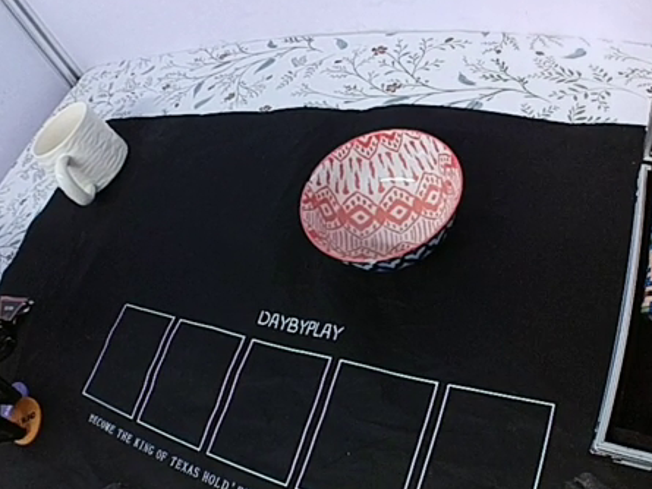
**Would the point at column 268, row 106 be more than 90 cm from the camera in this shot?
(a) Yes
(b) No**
b

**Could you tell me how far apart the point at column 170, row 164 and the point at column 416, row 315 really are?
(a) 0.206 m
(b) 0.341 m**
b

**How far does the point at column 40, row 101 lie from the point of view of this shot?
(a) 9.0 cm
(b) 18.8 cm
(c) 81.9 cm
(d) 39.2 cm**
c

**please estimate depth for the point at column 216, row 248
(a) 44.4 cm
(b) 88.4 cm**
a

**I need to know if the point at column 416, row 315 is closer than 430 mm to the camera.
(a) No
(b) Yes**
b

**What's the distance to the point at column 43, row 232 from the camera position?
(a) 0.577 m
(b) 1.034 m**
a

